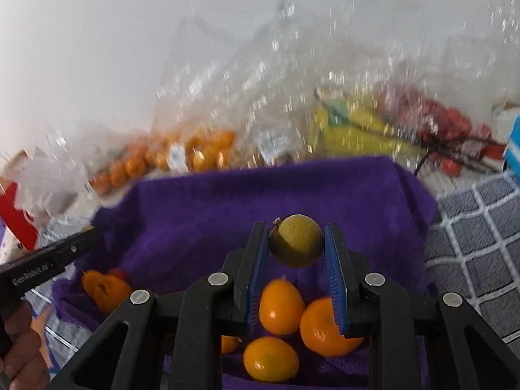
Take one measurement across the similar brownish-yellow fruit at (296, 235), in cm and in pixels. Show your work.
Actual size ≈ 2.6 cm
Opposite edges: (296, 214), (296, 268)
Size in the image = 268 − 214 = 54 px
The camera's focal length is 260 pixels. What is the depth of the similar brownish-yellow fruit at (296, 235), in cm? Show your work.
Distance = focal length × actual size / size in the image = 260 × 2.6 / 54 = 12.5 cm
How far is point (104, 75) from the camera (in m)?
0.392
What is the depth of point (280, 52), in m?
0.310
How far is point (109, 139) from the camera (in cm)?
34.1
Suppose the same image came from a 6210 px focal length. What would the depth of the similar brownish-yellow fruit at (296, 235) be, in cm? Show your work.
Distance = focal length × actual size / size in the image = 6210 × 2.6 / 54 = 299.0 cm
